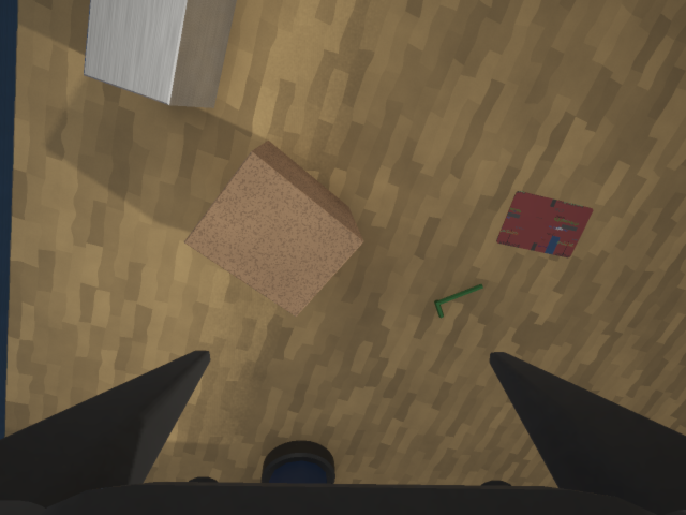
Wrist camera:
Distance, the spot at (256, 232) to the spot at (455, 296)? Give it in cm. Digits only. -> 23.0
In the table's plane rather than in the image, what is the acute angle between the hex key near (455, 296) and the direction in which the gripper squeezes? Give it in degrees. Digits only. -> 21
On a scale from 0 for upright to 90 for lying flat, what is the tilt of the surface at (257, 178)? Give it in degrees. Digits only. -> 90
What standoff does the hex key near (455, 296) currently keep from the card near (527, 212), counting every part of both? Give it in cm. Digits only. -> 4.5
